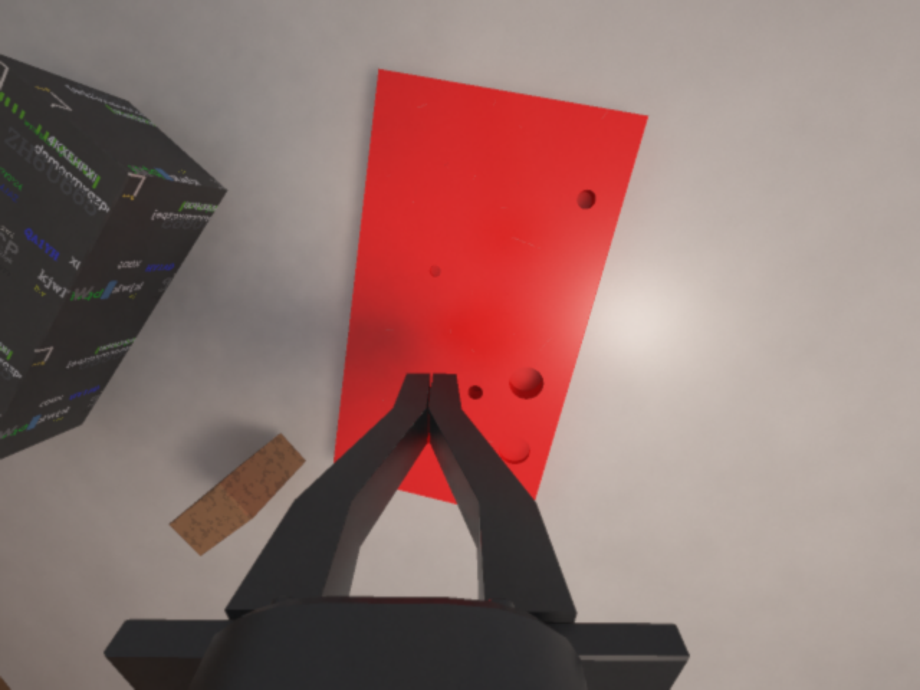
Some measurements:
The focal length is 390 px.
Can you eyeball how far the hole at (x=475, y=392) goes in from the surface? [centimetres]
1.3
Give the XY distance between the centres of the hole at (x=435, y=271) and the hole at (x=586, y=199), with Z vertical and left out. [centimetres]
7.8
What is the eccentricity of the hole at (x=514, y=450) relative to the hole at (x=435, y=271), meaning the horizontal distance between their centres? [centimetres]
10.6
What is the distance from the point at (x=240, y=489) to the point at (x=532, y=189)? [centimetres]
21.1
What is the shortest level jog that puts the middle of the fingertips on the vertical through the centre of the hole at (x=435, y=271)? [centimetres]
4.3
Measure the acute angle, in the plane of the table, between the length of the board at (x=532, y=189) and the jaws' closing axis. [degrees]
80
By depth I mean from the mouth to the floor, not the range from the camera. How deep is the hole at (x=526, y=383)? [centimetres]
1.2
